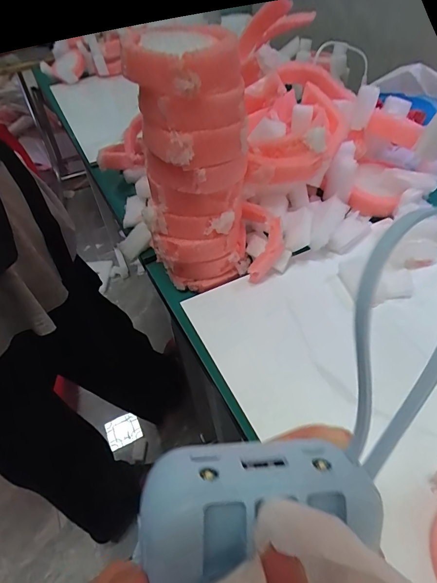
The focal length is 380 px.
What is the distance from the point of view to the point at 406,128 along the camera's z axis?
1.810 ft

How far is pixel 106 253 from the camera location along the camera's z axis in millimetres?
1801

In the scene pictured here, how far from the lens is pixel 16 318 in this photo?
1.313 feet

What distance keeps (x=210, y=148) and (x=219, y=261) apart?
129mm

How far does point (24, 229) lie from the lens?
0.446 m

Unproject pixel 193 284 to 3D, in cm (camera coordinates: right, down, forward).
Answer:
(-2.9, -0.8, 43.7)

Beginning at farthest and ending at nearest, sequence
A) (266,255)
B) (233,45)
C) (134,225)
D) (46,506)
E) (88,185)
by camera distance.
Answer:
(88,185) → (46,506) → (134,225) → (266,255) → (233,45)

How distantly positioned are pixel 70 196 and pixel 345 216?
231.9cm

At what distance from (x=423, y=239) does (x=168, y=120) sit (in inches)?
11.81

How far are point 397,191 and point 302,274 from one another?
17.2cm

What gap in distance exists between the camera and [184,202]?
0.360 m

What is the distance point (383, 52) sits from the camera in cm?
98.9

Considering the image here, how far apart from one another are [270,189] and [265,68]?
139mm

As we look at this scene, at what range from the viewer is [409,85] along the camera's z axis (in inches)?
24.06

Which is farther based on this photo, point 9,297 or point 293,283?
point 293,283

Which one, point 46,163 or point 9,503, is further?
point 46,163

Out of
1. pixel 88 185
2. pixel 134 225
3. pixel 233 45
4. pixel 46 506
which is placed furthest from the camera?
pixel 88 185

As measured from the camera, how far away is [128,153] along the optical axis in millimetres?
607

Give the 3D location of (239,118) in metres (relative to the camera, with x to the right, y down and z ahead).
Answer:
(0.019, -0.153, 0.336)

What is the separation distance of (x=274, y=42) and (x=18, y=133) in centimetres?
225.1

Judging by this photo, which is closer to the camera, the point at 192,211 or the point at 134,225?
the point at 192,211

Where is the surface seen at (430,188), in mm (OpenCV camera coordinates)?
(263, -128, 469)

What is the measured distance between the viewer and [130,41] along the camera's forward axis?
0.308 m
